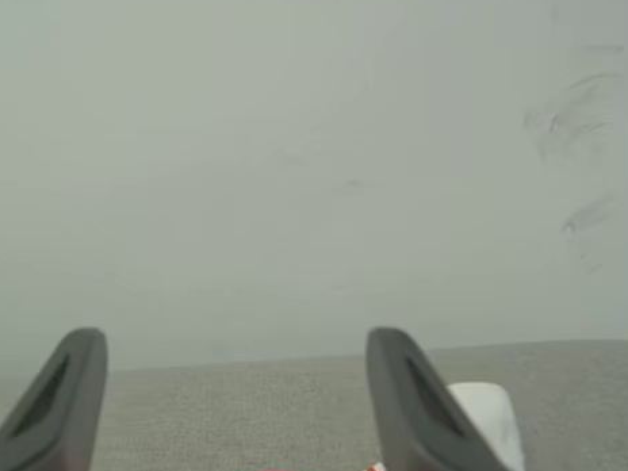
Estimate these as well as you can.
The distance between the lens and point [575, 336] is 67.8 cm.
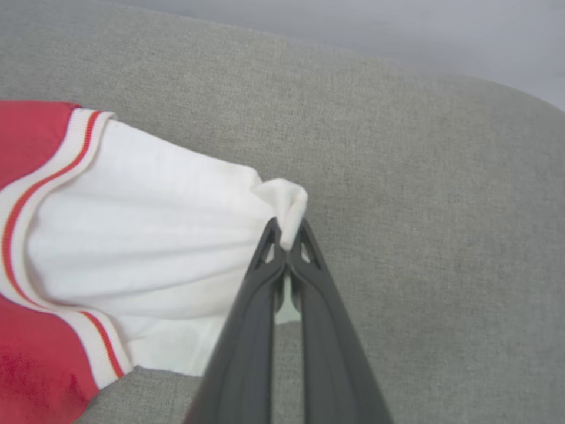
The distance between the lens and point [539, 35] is 34.4 cm.
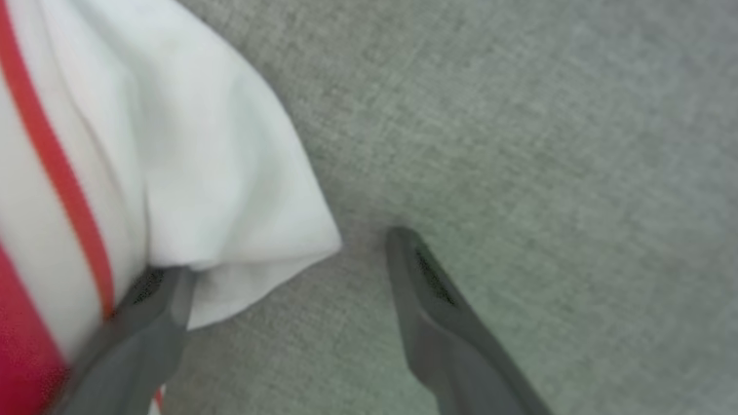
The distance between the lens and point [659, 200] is 9.8 cm.
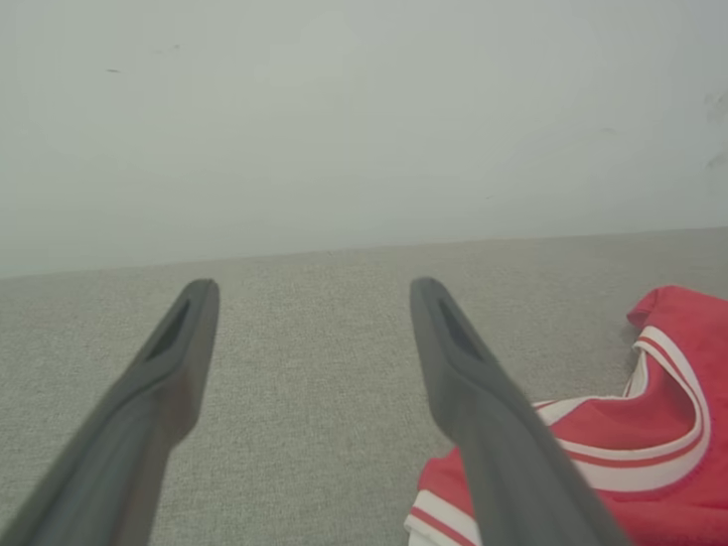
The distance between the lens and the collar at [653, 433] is 25.3 cm.
